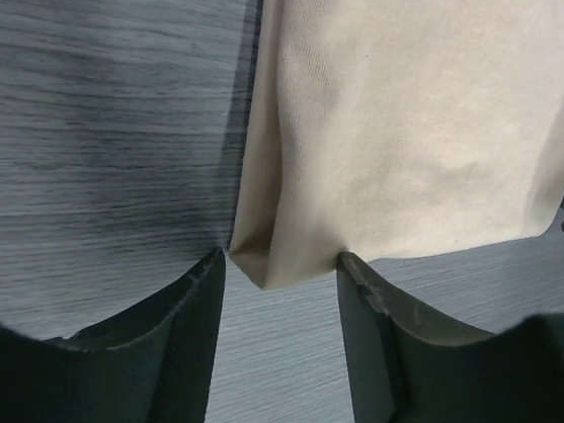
Input: Depth of the surface at (423, 243) from the viewer, in meters?
Output: 0.17
Input: Depth of the surface at (335, 175) from the viewer, in meters?
Output: 0.14
Input: Depth of the surface at (105, 103) from the viewer, in meters?
Output: 0.11
